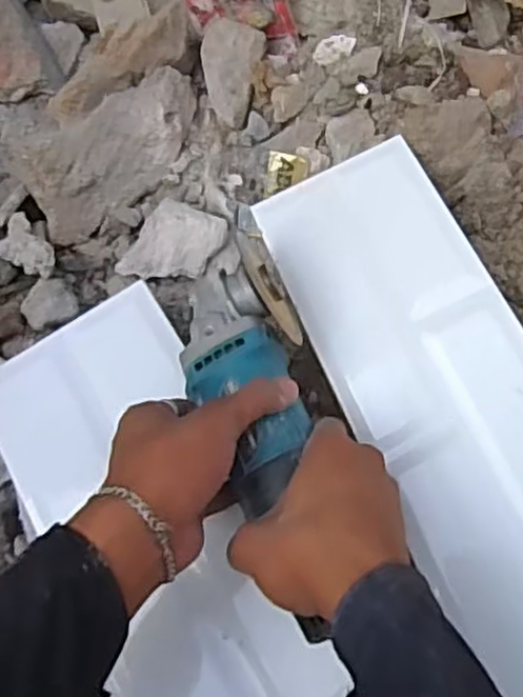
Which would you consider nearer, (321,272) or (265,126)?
(321,272)

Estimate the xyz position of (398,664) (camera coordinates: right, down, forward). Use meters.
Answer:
(0.067, 0.143, 0.370)

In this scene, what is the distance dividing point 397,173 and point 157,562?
0.347m

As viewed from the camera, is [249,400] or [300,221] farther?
[300,221]

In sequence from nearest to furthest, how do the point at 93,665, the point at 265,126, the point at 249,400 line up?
the point at 93,665
the point at 249,400
the point at 265,126

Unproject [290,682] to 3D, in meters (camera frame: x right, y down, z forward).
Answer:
(0.023, 0.201, 0.505)

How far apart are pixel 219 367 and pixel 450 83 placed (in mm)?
329

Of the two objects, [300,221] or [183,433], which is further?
[300,221]

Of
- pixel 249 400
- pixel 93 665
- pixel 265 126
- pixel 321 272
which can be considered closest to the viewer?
pixel 93 665

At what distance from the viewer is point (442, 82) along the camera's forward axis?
1.970 ft

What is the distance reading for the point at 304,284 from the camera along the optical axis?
581 millimetres

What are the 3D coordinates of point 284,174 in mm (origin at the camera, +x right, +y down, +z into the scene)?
(21, -153, 613)

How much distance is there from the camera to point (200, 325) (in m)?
0.519

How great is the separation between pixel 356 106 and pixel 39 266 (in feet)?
0.990

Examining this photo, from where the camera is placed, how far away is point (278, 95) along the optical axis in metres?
0.632

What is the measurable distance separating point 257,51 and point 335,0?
3.30 inches

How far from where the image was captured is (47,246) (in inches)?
24.76

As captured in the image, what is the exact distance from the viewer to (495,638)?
0.490 m

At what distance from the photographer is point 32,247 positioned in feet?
2.049

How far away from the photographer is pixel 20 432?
1.934ft

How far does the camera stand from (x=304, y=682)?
0.503 m

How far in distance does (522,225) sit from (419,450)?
9.20 inches

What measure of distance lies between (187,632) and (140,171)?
0.369m
